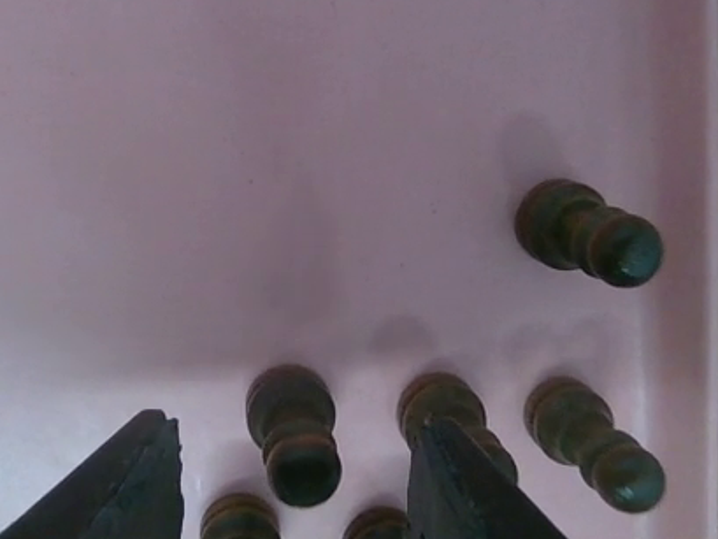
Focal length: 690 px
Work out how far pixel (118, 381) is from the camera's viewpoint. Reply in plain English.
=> It's about 0.123 m away.
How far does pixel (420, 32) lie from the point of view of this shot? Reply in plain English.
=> Estimated at 0.118 m.
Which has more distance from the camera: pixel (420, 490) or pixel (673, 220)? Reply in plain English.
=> Pixel (673, 220), it's more distant.
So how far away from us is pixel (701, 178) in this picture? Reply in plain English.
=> Maybe 0.131 m.
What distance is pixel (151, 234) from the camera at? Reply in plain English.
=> It's about 0.118 m away.
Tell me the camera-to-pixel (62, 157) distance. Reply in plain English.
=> Pixel (62, 157) sits about 0.112 m away.
